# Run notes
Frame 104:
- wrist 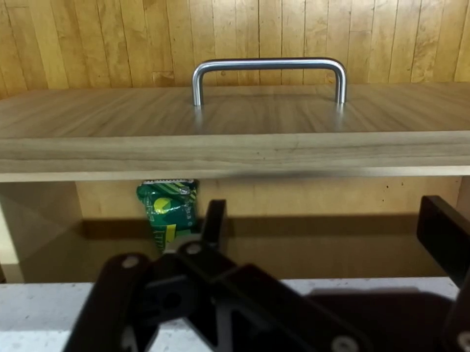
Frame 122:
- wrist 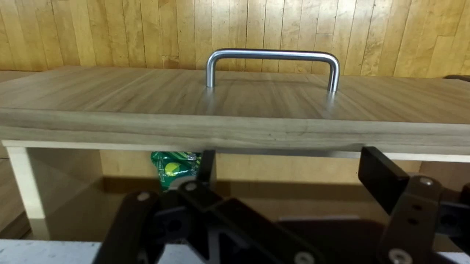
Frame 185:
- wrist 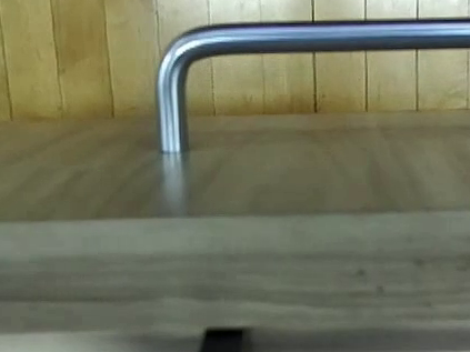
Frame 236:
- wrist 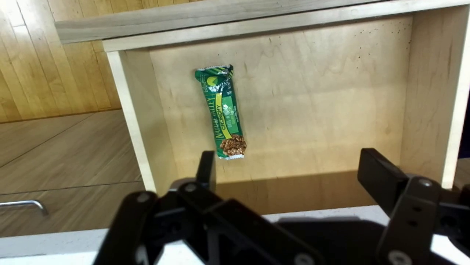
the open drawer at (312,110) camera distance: 377mm
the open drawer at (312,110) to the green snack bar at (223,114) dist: 125mm
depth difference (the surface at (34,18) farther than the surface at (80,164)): 424mm
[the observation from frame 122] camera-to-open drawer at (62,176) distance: 220mm
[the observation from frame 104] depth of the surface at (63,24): 946mm
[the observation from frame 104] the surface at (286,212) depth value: 313mm
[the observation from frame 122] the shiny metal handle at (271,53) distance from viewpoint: 240mm
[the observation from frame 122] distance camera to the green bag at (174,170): 267mm
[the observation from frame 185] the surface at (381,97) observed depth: 931mm
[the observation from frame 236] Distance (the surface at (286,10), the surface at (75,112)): 1171mm
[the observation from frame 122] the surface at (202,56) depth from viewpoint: 930mm
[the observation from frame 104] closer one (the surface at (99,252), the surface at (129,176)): the surface at (129,176)
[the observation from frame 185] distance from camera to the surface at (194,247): 145mm
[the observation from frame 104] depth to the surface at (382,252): 319mm
